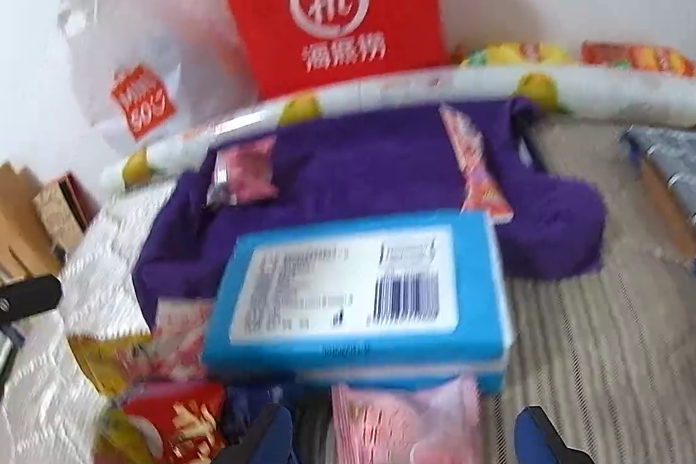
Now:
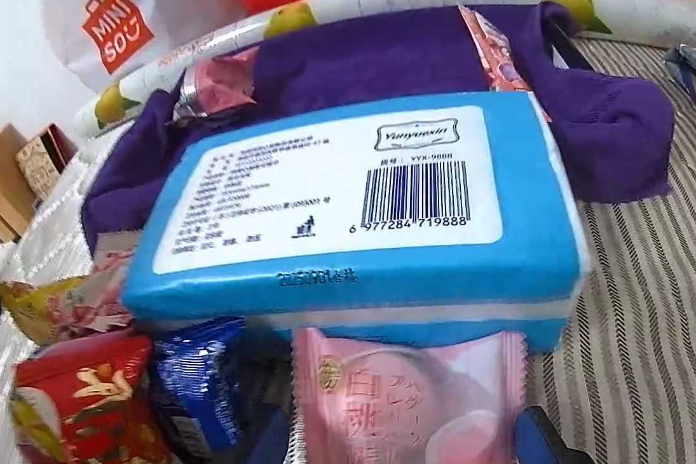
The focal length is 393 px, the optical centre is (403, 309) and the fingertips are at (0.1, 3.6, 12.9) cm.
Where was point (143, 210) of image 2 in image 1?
[192, 283]
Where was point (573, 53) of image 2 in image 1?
[534, 148]
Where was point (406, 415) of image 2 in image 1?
[401, 433]
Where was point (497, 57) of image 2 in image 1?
[470, 162]
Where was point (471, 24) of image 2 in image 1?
[451, 127]
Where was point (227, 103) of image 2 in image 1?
[254, 195]
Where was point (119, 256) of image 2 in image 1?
[179, 320]
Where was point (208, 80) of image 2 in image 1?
[237, 170]
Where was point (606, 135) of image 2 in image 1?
[544, 236]
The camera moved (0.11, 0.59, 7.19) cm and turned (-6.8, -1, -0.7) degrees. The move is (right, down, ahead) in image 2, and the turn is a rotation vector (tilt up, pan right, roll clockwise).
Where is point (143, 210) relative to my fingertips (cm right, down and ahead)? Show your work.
Match in image 1: (192, 283)
Lens distortion: too large to triangulate
Estimated depth ≈ 18.7 cm
Right of the camera ≈ -15.2 cm
Down from the camera ≈ -5.8 cm
Offset = (right, down, depth) − fingertips = (-15.2, -5.8, 18.7) − (0.1, 3.6, 12.9) = (-15.3, -9.4, 5.8) cm
Between the fingers? no
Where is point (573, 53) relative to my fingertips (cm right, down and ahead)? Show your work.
Match in image 1: (534, 148)
Lens distortion: too large to triangulate
Estimated depth ≈ 20.2 cm
Right of the camera ≈ 11.3 cm
Down from the camera ≈ -17.0 cm
Offset = (right, down, depth) − fingertips = (11.3, -17.0, 20.2) − (0.1, 3.6, 12.9) = (11.2, -20.6, 7.3) cm
Between the fingers? no
